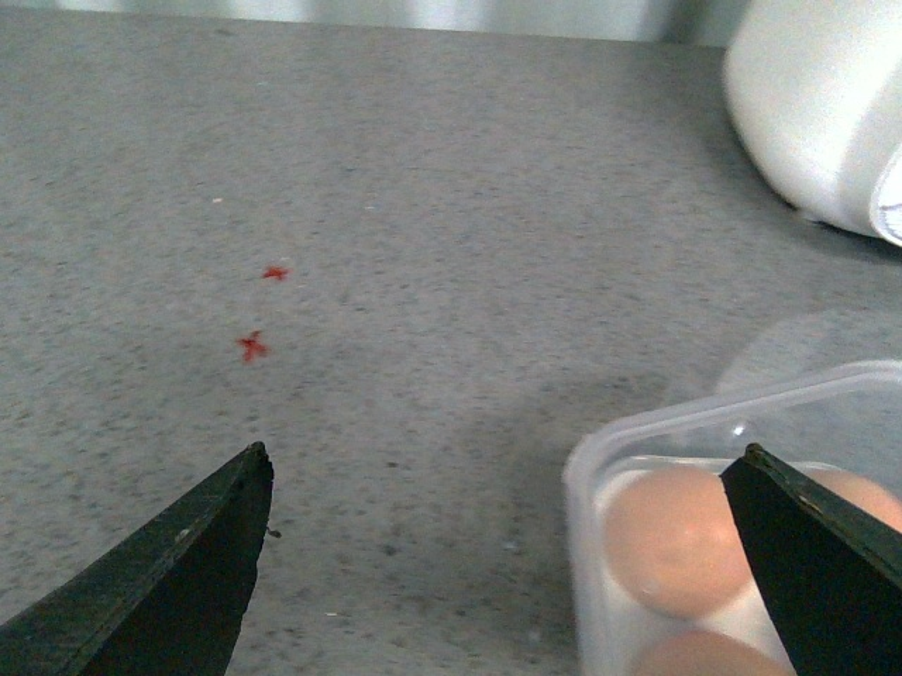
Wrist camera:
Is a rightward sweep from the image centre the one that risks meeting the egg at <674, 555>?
yes
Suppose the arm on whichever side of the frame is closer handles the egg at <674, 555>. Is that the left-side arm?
no
